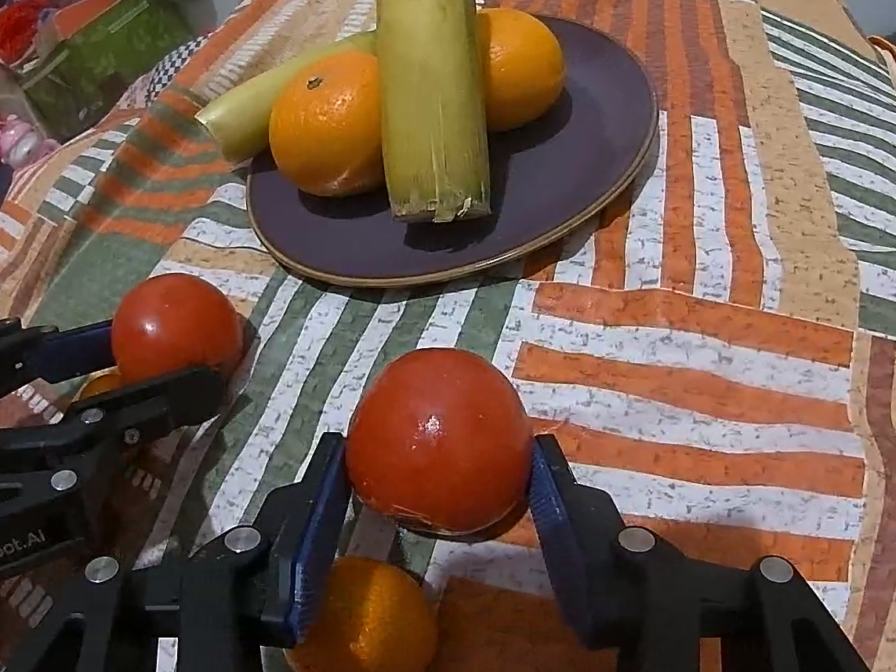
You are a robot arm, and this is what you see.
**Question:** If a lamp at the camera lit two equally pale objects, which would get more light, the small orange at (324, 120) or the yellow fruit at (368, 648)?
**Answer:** the yellow fruit

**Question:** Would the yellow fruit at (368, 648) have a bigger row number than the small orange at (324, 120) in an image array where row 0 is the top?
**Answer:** yes

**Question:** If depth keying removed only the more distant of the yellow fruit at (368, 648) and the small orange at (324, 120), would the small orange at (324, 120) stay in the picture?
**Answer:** no

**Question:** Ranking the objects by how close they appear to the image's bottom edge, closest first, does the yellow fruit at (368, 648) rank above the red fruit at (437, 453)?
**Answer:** yes

